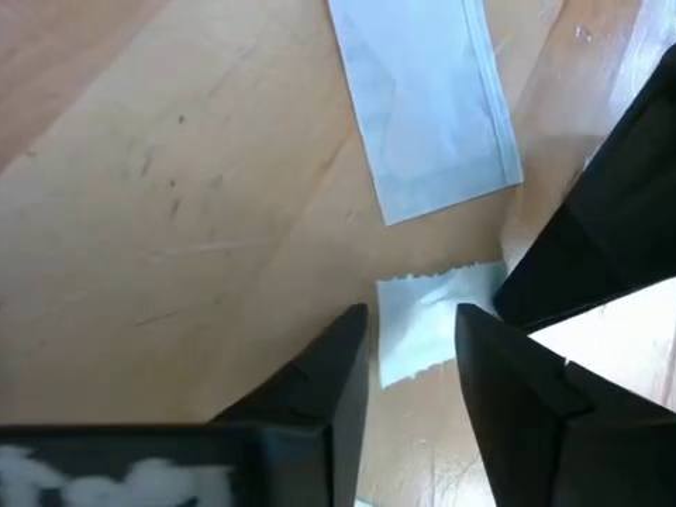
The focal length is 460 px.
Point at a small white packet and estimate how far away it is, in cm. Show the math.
Position in the image: (426, 317)
Endpoints: (434, 274), (449, 359)
Span in pixels = √((449 - 434)² + (359 - 274)²) = 86 px
Actual span ≈ 2.4 cm
Distance = focal length · actual span / span in pixels = 460 · 2.4 / 86 = 12.8 cm
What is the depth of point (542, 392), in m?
0.07
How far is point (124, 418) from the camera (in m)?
0.08
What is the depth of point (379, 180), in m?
0.12
